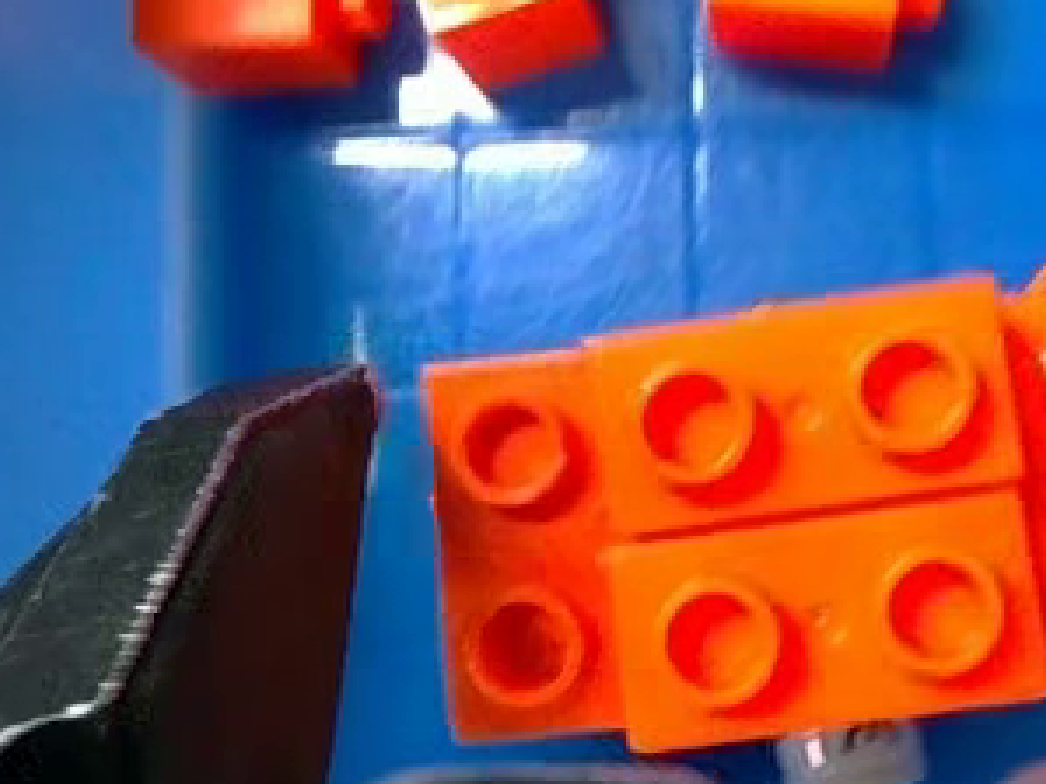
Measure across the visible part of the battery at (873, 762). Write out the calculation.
Physical size ≈ 1.4 cm
Edge pixels: (782, 778), (923, 754)
Size in the image = √((923 − 782)² + (778 − 754)²) = 143 px
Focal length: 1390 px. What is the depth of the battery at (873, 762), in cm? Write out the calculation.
Depth = focal length × physical size / size in the image = 1390 × 1.4 / 143 = 13.6 cm
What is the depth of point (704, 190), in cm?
14.4
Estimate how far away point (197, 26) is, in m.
0.132
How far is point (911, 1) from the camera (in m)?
0.135
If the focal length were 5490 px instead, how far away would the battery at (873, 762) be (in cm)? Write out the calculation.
Depth = focal length × physical size / size in the image = 5490 × 1.4 / 143 = 53.7 cm
